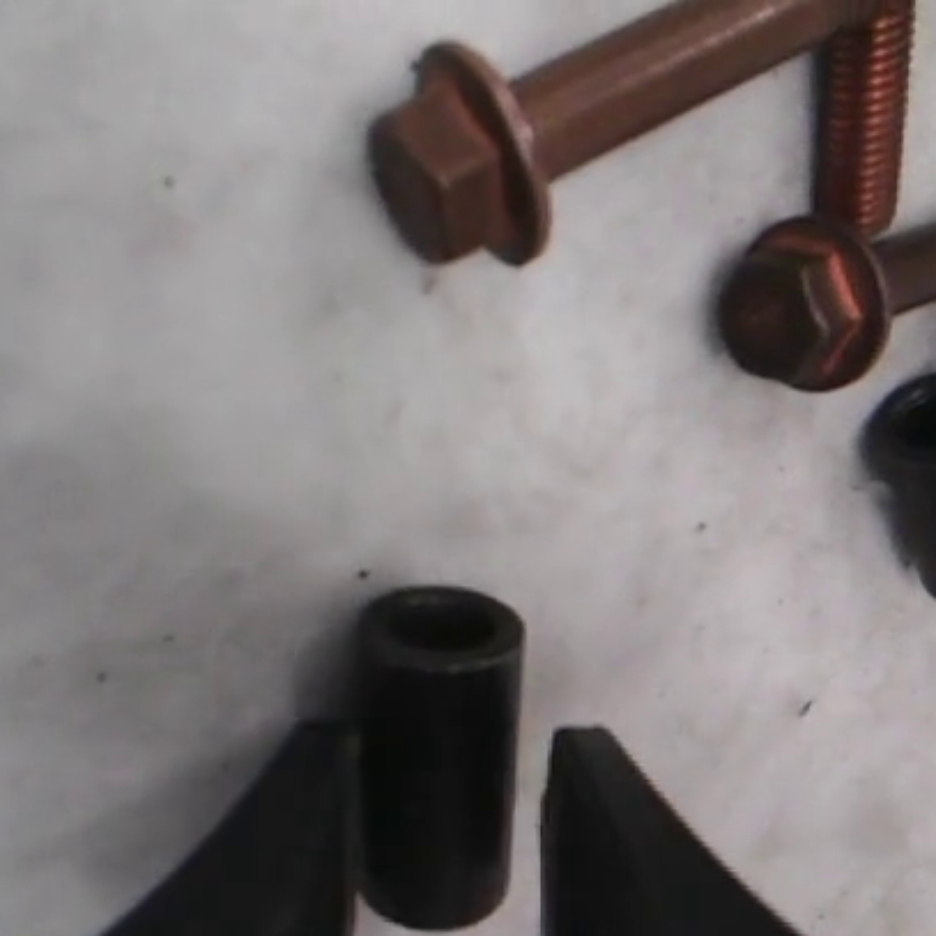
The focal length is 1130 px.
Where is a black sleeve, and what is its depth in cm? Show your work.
Position in the image: (438, 693)
Opposite edges: (439, 587), (439, 930)
Span in pixels = 930 - 587 = 343 px
True span ≈ 3.7 cm
Depth = focal length × true span / span in pixels = 1130 × 3.7 / 343 = 12.2 cm
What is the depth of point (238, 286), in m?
0.101
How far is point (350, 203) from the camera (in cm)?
10.4
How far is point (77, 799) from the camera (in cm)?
11.0
